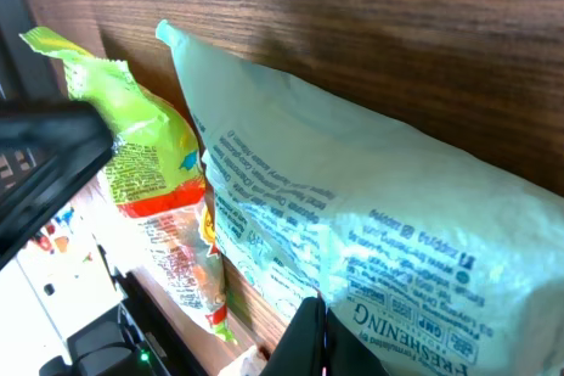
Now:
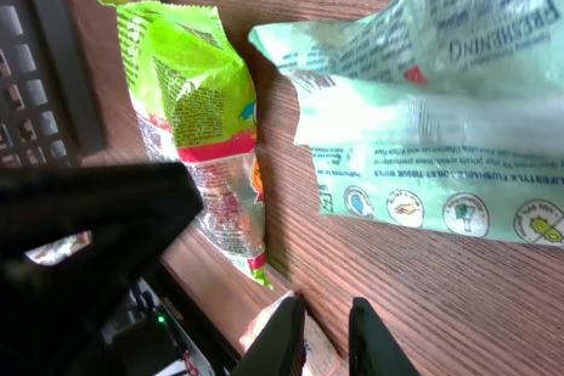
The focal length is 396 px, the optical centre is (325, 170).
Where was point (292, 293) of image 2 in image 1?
[256, 349]
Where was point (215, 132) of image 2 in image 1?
[157, 184]
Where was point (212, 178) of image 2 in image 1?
[156, 233]
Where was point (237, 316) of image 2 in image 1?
[216, 358]
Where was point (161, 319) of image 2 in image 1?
[144, 357]
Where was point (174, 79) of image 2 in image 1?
hidden
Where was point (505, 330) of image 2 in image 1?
out of view
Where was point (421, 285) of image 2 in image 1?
hidden
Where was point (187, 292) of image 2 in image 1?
[172, 327]
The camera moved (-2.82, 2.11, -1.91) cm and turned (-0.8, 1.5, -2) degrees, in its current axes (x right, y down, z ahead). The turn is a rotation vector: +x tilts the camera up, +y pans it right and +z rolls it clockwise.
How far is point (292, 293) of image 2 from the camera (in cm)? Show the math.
In image 1: (256, 349)
Lens distortion: small
With the camera's turn undone = (256, 349) rotated by (0.8, -1.5, 2) degrees = (240, 341)
Disparity in x = 240 - 292 = -52 px
Pixels from centre = 240 - 325 = -85 px
Depth = (focal length * move right - pixels from centre * move ahead) / disparity = (396 * (-2.82) - (-85) * (-1.91)) / (-52) = (-1116.72 - 162.35) / (-52) = -1279.07 / (-52) = 24.6 cm
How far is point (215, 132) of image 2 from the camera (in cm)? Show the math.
In image 1: (157, 184)
Lens distortion: small
With the camera's turn undone = (157, 184) rotated by (0.8, -1.5, 2) degrees = (144, 172)
Disparity in x = 144 - 215 = -71 px
Pixels from centre = 144 - 325 = -181 px
Depth = (focal length * move right - pixels from centre * move ahead) / disparity = (396 * (-2.82) - (-181) * (-1.91)) / (-71) = (-1116.72 - 345.71) / (-71) = -1462.43 / (-71) = 20.6 cm
